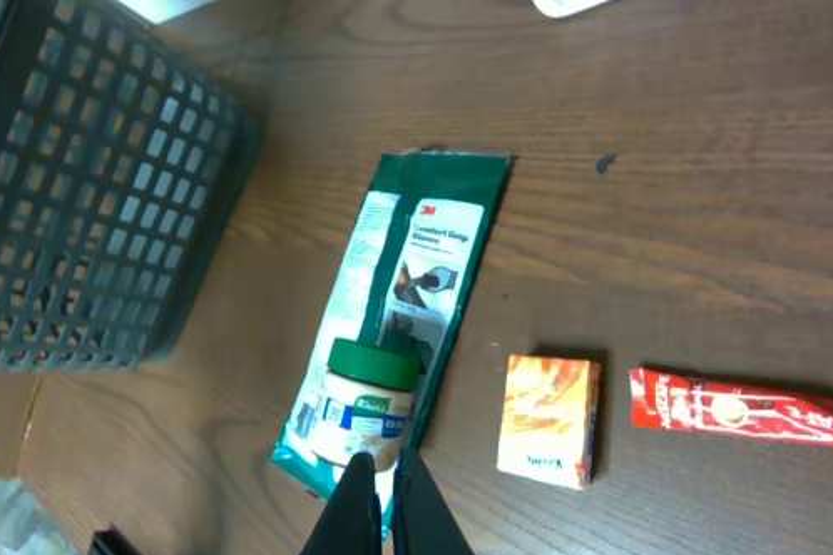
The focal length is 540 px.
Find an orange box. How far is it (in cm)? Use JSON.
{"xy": [551, 420], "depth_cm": 32.5}
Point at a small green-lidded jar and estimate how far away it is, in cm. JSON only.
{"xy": [372, 407], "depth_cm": 36.9}
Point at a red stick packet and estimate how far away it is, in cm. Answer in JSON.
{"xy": [773, 410], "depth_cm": 26.8}
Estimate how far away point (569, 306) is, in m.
0.360
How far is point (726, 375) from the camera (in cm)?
29.5
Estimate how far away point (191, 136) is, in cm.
56.2
